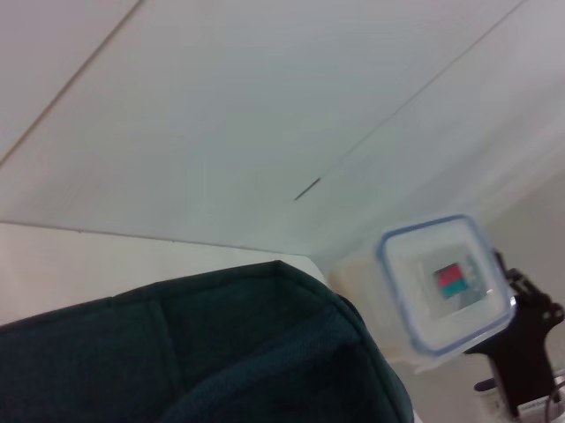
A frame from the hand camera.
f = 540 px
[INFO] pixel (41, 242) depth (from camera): 44 cm
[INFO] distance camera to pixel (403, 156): 75 cm
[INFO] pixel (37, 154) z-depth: 38 cm
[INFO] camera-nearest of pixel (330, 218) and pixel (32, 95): Pixel (32, 95)
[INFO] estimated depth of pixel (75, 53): 33 cm
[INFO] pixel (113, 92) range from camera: 37 cm
